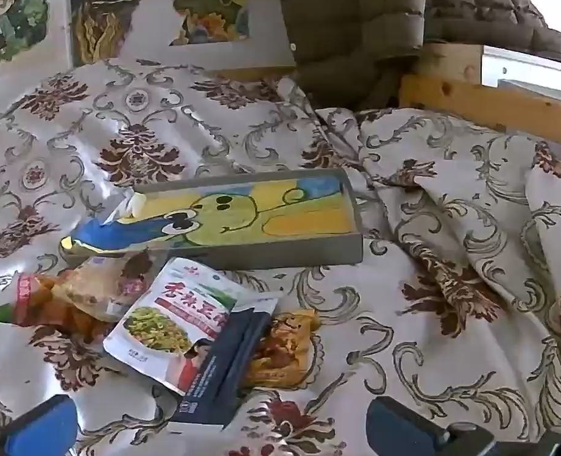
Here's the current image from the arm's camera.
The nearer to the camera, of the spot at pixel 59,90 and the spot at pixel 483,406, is the spot at pixel 483,406.
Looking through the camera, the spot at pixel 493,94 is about 0.642 metres away.
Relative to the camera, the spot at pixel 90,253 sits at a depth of 0.506 metres.
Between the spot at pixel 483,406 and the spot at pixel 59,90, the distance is 1.007 metres.
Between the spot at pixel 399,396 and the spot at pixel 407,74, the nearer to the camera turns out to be the spot at pixel 399,396.
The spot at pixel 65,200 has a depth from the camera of 0.705 metres.
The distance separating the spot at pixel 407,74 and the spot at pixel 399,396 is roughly 0.754 metres.
